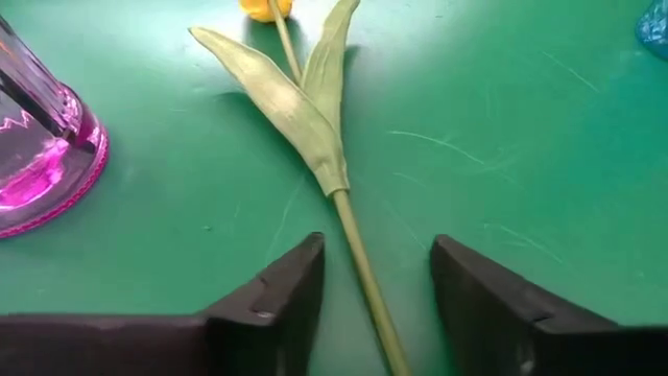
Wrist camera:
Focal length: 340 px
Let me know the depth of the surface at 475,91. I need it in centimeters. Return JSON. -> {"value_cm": 15.0}
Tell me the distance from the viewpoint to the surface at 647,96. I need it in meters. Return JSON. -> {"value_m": 0.147}
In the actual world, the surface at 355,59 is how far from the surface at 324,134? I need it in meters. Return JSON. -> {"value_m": 0.071}
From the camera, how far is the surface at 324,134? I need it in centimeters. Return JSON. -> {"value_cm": 11.0}
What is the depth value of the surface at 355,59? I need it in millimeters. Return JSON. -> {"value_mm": 163}
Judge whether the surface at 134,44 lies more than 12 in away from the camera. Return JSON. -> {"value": false}
